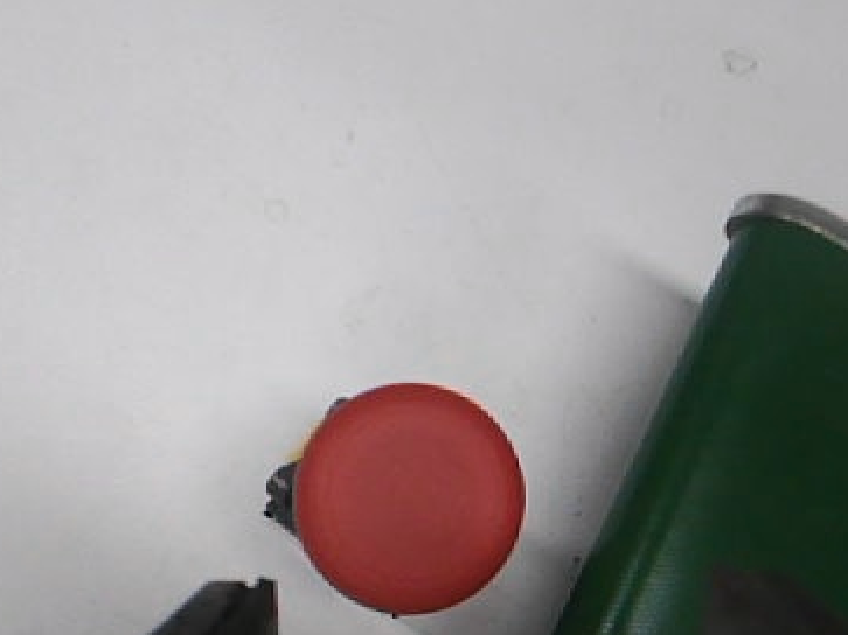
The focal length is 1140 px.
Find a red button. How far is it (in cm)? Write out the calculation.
Pixel: (407, 475)
Endpoints: (328, 416), (490, 578)
Size in pixels = sqrt((490 - 328)^2 + (578 - 416)^2) = 229 px
Actual size ≈ 3.8 cm
Depth = focal length * actual size / size in pixels = 1140 * 3.8 / 229 = 18.9 cm
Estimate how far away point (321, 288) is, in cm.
26.6
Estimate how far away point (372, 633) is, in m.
0.26
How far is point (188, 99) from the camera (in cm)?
26.7
